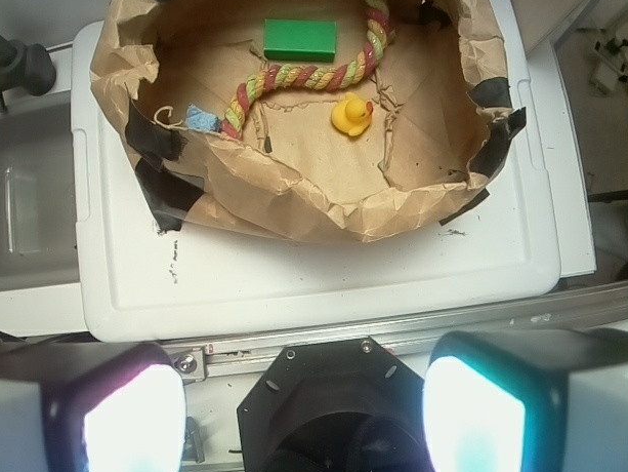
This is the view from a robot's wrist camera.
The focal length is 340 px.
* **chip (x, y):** no chip visible
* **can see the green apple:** no
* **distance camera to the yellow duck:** 28.1 centimetres
